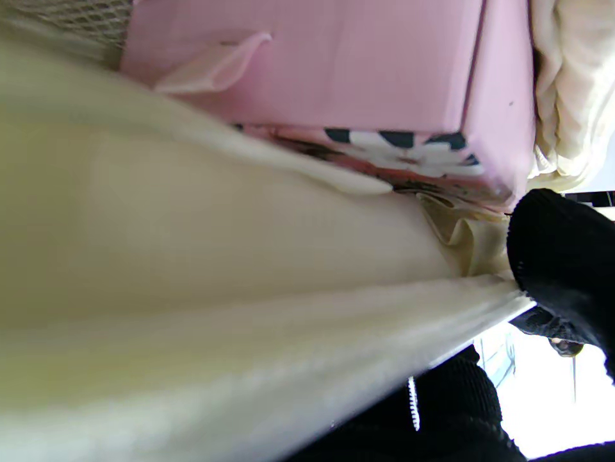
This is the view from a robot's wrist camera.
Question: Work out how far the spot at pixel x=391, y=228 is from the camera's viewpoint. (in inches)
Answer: Looks like 3.1 inches.

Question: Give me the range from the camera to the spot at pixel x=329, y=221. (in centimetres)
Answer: It's roughly 7.0 centimetres from the lens.

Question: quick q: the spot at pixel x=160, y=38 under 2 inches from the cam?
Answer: No.

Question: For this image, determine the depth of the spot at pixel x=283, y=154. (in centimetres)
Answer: Roughly 6.6 centimetres.

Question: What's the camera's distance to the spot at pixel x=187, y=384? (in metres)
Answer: 0.044 metres, roughly.

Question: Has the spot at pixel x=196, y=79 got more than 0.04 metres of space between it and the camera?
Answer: Yes.

